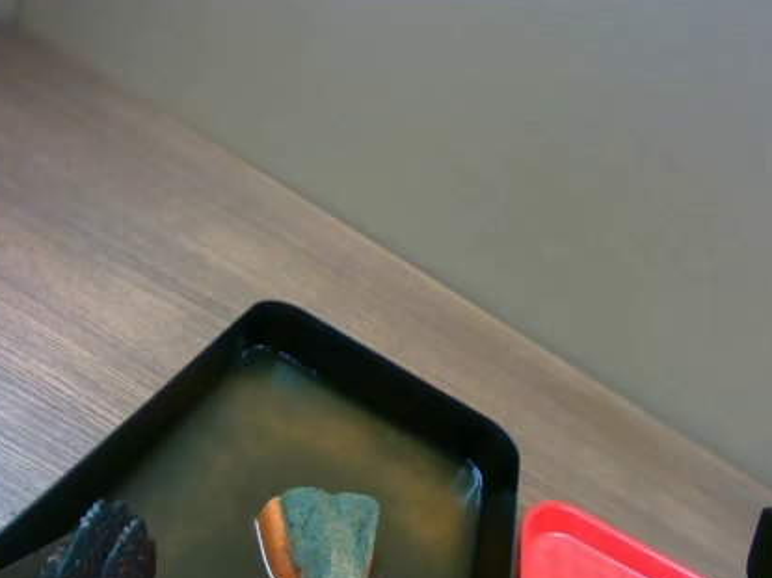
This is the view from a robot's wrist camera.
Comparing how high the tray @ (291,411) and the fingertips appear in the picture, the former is higher.
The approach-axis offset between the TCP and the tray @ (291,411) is 225 millimetres.
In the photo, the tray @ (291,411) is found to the left of the gripper.
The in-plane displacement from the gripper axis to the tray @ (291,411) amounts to 93 millimetres left and 126 millimetres down.
